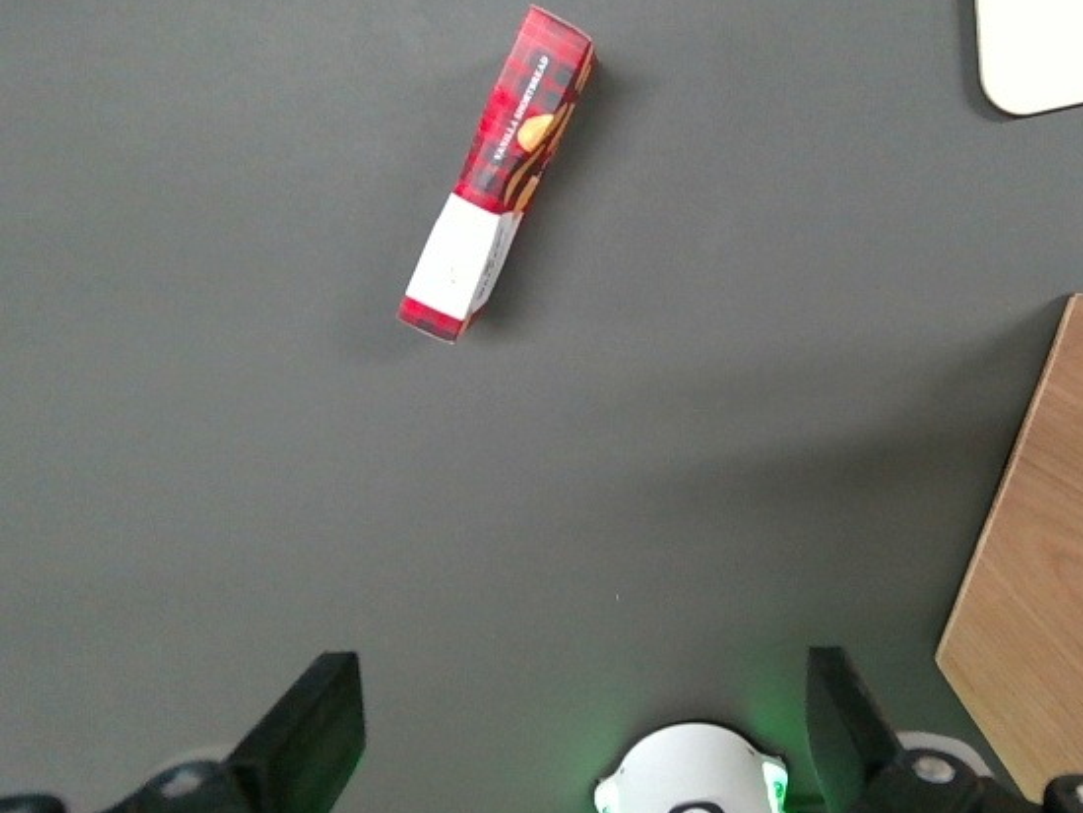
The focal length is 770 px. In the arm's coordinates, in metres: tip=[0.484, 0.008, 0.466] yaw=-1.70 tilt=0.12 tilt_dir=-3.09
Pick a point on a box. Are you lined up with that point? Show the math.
Box: at (548, 65)
Where the gripper would land: (603, 311)
Error right in the picture ~ -0.031 m
Error up in the picture ~ 0.166 m
Picture right, in the arm's axes = (cos(yaw), sin(yaw)) = (cos(-1.70), sin(-1.70)) = (-0.129, -0.992)
Picture up, in the arm's axes = (-sin(yaw), cos(yaw)) = (0.992, -0.129)
Move = error right * picture right + error up * picture up = -0.031 * (-0.129, -0.992) + 0.166 * (0.992, -0.129) = (0.169, 0.009) m
New position = tip + move = (0.484, 0.008) + (0.169, 0.009) = (0.653, 0.017) m
Distance to move = sqrt(0.169**2 + 0.009**2) = 0.169 m
Lined up (within 0.02 m)? 0.169 >= 0.02, so no
